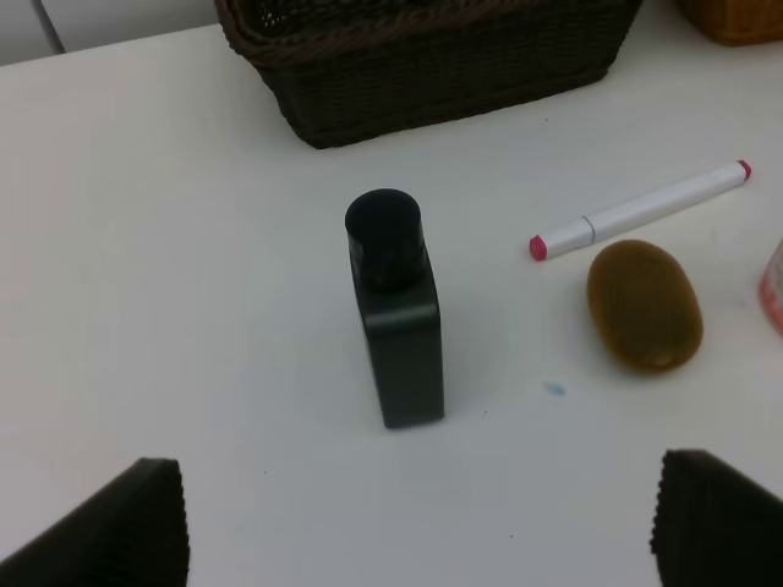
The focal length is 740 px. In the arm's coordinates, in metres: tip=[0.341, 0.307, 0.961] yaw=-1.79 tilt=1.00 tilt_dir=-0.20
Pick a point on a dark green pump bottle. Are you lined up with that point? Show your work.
Dark green pump bottle: pixel (394, 319)
Spot straight below the gripper: below the image
Gap right in the image ~ -0.008 m
Gap up in the image ~ 0.127 m
Image right, in the arm's axes = (cos(yaw), sin(yaw)) = (cos(-1.79), sin(-1.79)) = (-0.217, -0.976)
Image up, in the arm's axes = (-sin(yaw), cos(yaw)) = (0.976, -0.217)
Move = gap right * image right + gap up * image up = -0.008 * (-0.217, -0.976) + 0.127 * (0.976, -0.217) = (0.126, -0.020) m
New position = tip + move = (0.341, 0.307) + (0.126, -0.020) = (0.467, 0.287) m
Distance to move = sqrt(0.126**2 + (-0.020)**2) = 0.128 m
Lined up (within 0.02 m)? 0.128 >= 0.02, so no
